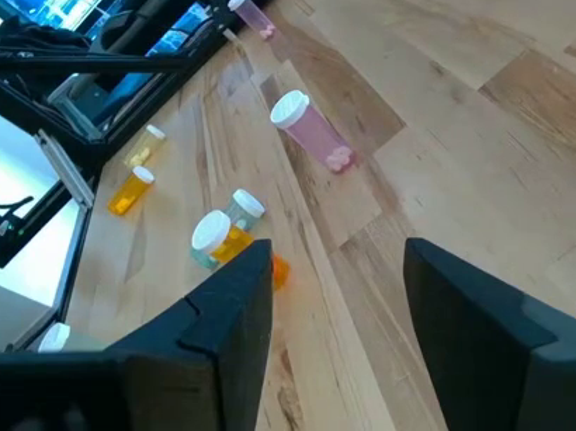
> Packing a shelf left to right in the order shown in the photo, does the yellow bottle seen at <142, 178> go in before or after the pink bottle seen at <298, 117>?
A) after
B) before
B
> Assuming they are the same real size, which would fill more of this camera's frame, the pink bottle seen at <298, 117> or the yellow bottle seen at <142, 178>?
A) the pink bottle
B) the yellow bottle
A
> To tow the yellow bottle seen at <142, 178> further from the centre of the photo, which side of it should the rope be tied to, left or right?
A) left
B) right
A
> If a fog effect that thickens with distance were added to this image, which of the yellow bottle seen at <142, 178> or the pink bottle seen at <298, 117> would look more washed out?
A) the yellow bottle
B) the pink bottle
A
